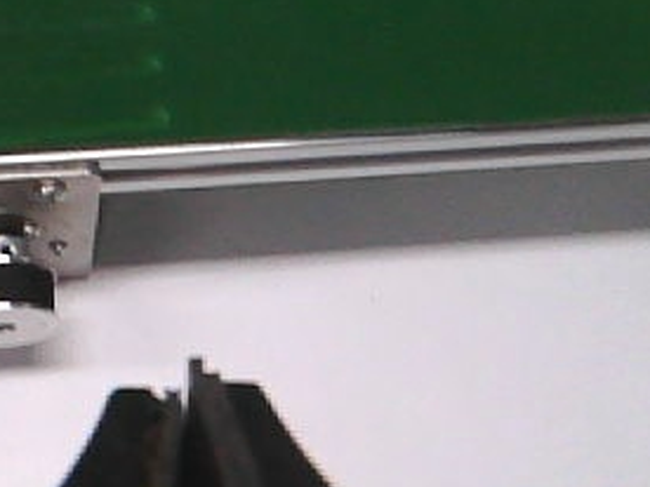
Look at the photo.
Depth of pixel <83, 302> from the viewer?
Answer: 12.9 in
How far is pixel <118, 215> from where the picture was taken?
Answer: 11.9 in
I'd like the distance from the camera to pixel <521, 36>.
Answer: 12.1 in
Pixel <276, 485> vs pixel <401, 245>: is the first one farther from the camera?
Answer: No
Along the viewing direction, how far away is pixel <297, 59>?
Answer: 11.5 in
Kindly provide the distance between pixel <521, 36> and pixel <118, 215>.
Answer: 4.5 in
